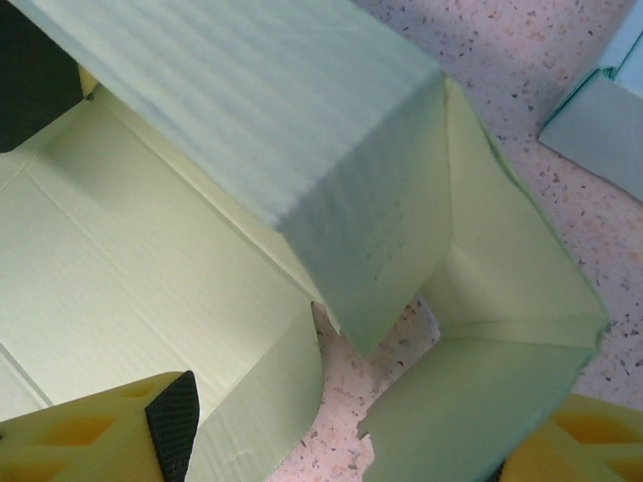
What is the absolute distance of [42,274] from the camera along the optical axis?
0.17 m

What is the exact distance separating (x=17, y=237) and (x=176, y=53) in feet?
0.53

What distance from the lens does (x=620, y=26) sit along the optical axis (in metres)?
0.13

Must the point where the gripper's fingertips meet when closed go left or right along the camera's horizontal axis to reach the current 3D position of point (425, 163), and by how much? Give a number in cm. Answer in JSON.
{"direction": "right", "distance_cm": 1.7}

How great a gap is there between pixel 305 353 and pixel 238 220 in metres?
0.06

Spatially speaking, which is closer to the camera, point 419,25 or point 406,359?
point 406,359

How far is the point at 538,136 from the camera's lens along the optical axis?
0.534 ft

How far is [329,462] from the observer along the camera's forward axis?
0.486 ft

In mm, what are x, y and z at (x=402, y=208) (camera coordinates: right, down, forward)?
(15, -7, 73)

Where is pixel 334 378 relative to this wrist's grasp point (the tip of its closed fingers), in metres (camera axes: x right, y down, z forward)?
(0.003, 0.017, 0.060)

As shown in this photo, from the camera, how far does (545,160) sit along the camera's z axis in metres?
0.16

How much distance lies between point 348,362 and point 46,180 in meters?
0.16

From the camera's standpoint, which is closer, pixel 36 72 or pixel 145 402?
pixel 145 402

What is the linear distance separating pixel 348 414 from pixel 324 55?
13.1 cm

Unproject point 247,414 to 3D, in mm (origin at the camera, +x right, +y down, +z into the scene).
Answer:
(-29, 66, 153)

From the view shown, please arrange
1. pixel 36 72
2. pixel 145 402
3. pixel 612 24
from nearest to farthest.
pixel 145 402 → pixel 36 72 → pixel 612 24

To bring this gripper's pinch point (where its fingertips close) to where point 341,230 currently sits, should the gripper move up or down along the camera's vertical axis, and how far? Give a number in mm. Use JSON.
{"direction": "up", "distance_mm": 37}

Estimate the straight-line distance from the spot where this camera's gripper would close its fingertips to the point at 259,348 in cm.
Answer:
6.9

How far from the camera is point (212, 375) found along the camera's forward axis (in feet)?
0.51

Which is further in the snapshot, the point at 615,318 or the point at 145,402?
the point at 615,318

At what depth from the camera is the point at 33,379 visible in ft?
0.53

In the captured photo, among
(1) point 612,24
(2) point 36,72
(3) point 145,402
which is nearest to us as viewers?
(3) point 145,402

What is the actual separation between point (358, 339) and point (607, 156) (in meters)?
0.13

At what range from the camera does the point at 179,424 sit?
0.271 feet

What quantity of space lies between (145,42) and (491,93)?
150mm

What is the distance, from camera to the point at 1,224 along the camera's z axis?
0.571ft

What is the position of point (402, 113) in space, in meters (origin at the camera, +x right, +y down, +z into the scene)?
(0.012, -0.020, 0.060)
